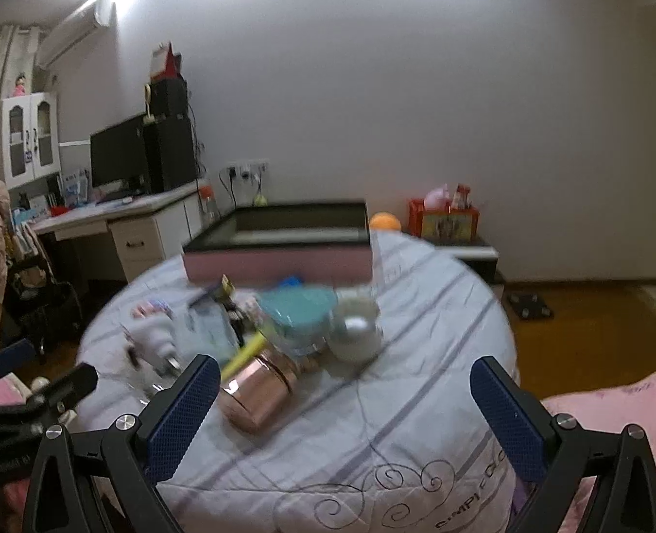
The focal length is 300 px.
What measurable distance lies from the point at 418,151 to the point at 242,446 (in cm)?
148.3

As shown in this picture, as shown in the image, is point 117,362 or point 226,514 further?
point 117,362

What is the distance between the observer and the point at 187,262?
41.4 centimetres

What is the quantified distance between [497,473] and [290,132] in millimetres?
1525

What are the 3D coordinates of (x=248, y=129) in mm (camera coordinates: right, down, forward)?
(-419, -709, 1403)

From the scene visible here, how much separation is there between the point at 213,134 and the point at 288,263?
1.37 meters

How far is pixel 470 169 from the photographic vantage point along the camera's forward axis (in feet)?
4.53

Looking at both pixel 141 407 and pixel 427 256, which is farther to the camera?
pixel 427 256

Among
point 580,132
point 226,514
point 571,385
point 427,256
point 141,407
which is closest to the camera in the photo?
point 226,514

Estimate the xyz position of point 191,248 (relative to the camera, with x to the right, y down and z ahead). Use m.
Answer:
(-0.200, -0.027, 0.406)

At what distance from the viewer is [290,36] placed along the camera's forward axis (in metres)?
1.18

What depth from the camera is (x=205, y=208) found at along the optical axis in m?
1.46

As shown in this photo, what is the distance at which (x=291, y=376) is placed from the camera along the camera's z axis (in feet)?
0.71

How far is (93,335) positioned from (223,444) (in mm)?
265

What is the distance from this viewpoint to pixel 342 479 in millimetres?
152

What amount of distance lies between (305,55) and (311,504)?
1.61m

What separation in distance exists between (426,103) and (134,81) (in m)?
1.72

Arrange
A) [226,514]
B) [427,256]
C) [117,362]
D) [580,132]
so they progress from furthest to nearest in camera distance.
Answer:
[580,132], [427,256], [117,362], [226,514]

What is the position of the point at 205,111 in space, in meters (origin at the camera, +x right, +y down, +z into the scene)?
(-0.671, -0.836, 1.373)

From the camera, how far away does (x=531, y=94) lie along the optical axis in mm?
1146

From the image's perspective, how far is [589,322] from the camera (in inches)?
48.24

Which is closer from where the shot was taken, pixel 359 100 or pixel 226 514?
pixel 226 514

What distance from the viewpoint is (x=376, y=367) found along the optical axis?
24.6 cm
